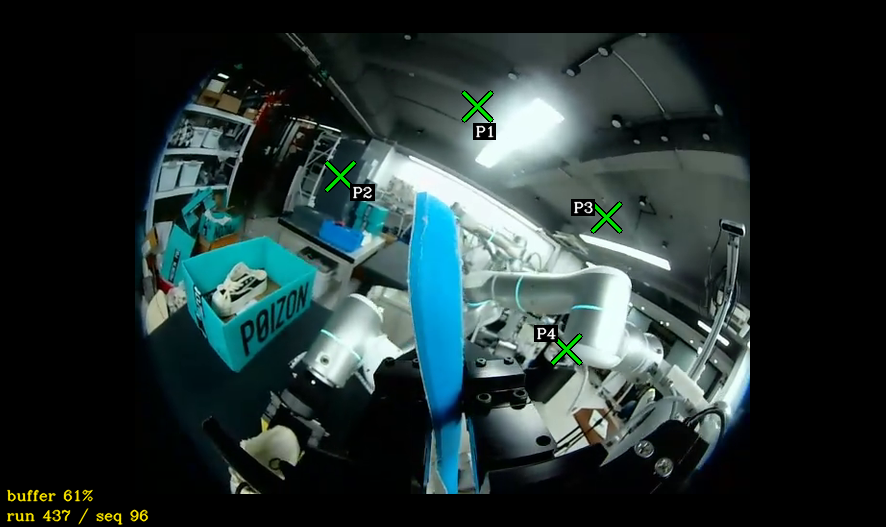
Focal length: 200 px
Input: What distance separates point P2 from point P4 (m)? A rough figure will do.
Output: 1.9
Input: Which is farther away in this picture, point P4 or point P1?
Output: point P1
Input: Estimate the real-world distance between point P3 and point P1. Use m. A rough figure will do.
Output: 3.0
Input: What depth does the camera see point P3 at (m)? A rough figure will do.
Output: 2.9
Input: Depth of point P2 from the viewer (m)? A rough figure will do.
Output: 1.5
